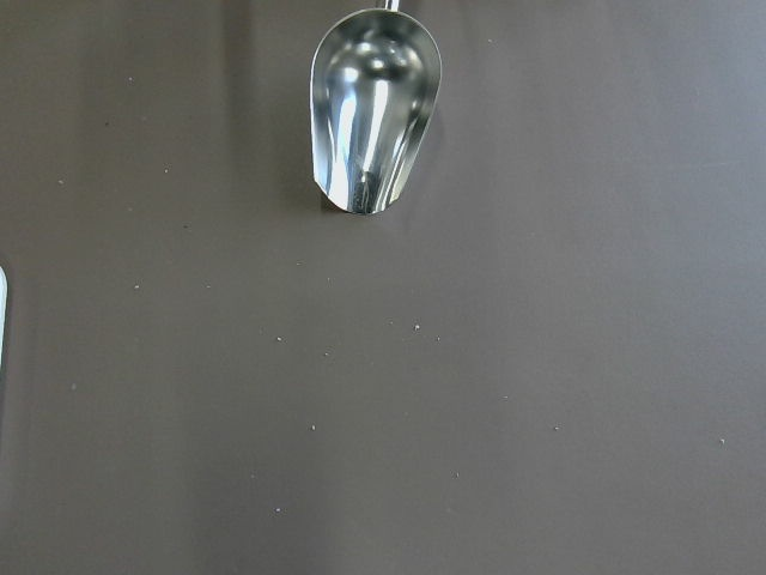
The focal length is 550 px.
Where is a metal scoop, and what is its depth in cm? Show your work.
Location: (370, 107)
Edge pixels: (310, 107), (433, 107)
Size in the image = 433 - 310 = 123 px
Physical size ≈ 9.2 cm
Distance from the camera = focal length · physical size / size in the image = 550 · 9.2 / 123 = 41.1 cm
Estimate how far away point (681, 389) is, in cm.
39.0
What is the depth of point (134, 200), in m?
0.437
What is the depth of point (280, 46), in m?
0.464
